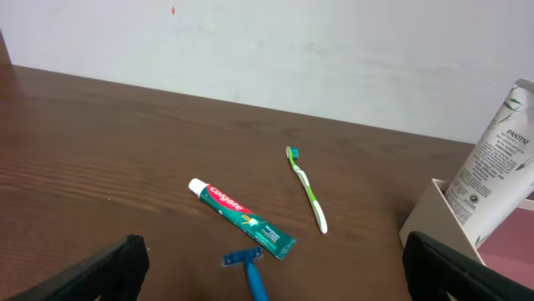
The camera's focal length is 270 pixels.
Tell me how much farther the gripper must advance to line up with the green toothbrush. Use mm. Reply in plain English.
The green toothbrush is 336 millimetres ahead.
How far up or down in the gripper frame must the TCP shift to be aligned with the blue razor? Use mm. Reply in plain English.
I'd say 149 millimetres down.
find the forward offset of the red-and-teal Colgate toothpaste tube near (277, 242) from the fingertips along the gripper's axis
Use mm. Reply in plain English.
148 millimetres.
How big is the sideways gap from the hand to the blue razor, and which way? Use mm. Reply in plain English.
Approximately 24 millimetres left.
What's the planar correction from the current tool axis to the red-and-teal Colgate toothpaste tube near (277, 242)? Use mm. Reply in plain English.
Shift 9 millimetres right and 144 millimetres down.
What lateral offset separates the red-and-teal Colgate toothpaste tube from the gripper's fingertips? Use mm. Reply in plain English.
9 millimetres right, more or less.
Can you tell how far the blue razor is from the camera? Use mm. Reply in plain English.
Looks like 281 millimetres.
